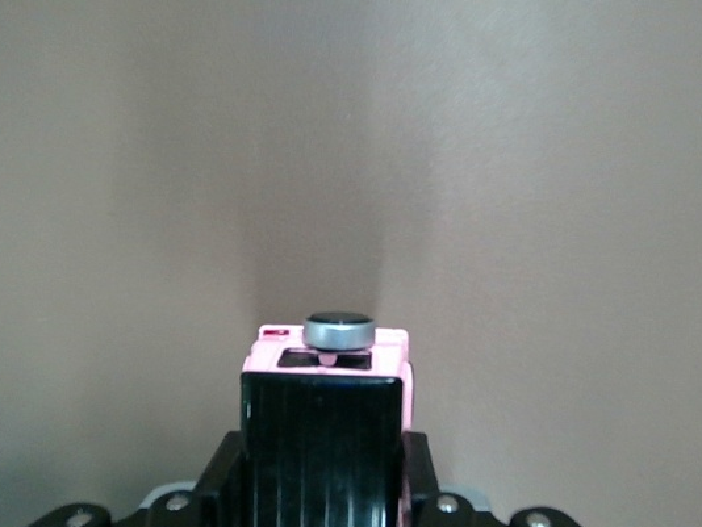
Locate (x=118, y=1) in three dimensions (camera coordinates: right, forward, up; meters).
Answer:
(-0.091, 0.202, 0.103)

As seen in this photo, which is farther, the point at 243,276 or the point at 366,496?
the point at 243,276

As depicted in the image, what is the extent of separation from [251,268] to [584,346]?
0.446 feet

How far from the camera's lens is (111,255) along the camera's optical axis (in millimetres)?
205

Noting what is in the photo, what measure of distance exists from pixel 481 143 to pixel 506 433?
0.116m

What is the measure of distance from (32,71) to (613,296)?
24.7 cm

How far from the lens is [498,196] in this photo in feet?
0.654

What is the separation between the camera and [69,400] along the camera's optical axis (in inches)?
8.13

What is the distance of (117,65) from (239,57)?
0.049 m

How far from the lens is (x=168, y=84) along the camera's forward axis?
20.3cm

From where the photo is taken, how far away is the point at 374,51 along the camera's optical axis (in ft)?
0.655

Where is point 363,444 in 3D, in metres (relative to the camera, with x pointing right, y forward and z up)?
(0.003, 0.139, -0.050)

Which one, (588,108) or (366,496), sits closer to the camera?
(366,496)

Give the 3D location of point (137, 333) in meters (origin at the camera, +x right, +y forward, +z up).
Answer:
(-0.086, 0.205, -0.028)

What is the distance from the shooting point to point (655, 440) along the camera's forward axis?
0.653 feet

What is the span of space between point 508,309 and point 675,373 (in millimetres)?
72

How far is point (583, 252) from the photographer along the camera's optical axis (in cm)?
19.9

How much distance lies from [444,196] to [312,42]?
0.260 ft

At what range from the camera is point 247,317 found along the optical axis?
20.4 centimetres

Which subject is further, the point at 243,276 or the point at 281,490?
the point at 243,276

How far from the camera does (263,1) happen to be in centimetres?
20.0
